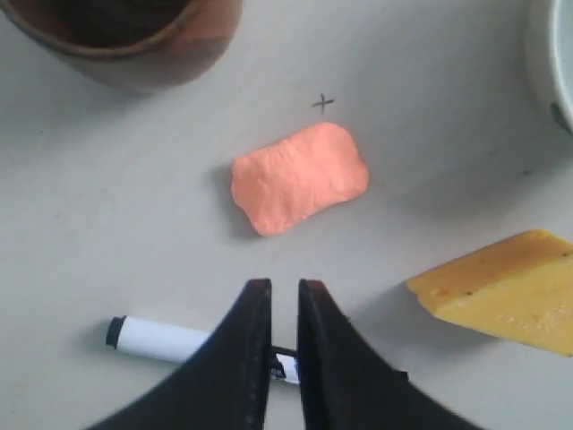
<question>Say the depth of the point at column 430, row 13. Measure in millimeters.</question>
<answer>195</answer>
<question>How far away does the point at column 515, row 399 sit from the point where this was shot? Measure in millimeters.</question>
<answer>231</answer>
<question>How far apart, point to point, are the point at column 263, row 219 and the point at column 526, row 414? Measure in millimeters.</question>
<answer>175</answer>
